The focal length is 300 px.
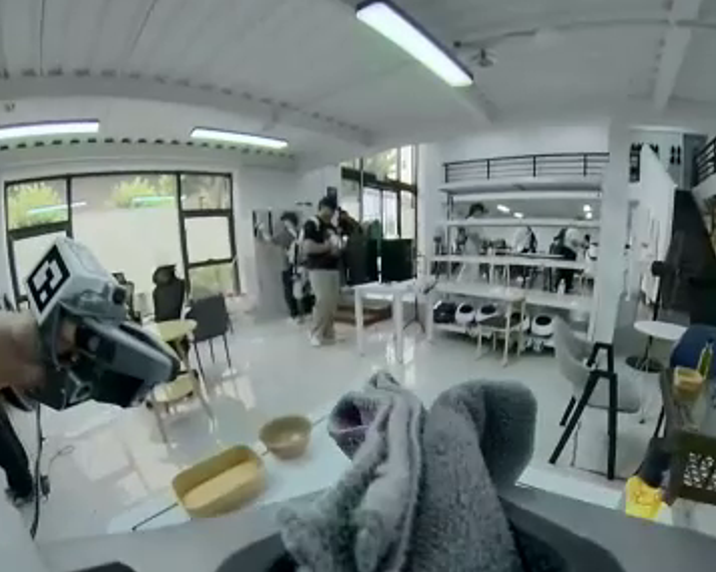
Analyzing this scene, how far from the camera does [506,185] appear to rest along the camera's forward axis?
10.728 ft

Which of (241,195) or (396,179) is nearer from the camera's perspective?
(241,195)

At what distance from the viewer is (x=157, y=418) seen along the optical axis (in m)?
2.024

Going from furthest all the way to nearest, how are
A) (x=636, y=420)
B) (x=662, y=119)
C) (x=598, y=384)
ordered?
(x=662, y=119) → (x=636, y=420) → (x=598, y=384)

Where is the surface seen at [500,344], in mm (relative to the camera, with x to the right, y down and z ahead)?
(1704, 683, 3331)

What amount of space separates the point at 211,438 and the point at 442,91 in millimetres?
4068

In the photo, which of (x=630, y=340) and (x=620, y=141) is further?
(x=630, y=340)

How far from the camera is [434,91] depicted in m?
3.212

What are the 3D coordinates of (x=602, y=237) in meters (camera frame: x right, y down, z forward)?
(2.538, -0.601, 2.580)

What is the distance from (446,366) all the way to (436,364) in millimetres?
121

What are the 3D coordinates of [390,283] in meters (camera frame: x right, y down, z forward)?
(0.344, -0.025, 3.305)

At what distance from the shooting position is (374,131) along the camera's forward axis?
4636 mm

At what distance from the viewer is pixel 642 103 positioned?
7.351ft

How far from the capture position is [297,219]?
5.773 metres

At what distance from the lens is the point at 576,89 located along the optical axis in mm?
2579

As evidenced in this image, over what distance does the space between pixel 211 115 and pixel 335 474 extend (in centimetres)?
444.8

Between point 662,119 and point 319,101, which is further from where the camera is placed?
point 319,101

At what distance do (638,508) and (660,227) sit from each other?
20.224 feet

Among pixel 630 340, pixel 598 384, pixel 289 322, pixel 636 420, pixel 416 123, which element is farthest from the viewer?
pixel 289 322

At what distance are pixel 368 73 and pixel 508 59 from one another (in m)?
1.392

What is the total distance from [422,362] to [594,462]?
6.529 ft

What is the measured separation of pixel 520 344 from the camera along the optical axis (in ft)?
9.691

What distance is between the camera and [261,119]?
352.5 cm
